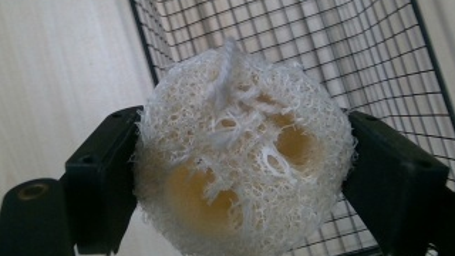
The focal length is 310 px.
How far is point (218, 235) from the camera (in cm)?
7.3
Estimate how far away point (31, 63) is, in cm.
26.9
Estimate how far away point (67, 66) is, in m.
0.265
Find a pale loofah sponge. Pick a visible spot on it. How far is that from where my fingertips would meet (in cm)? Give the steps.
Where the fingertips would meet: pixel (233, 121), depth ≈ 11.2 cm
Pale loofah sponge: pixel (245, 151), depth ≈ 7.1 cm
Ahead = object depth − fingertip depth = 7.1 − 11.2 = -4.1 cm
Right of the fingertips ≈ 0.0 cm
Down from the fingertips ≈ 0.4 cm
Distance = √(ahead² + right² + down²) = √((-4.1)² + 0.0² + 0.4²) = 4.1 cm
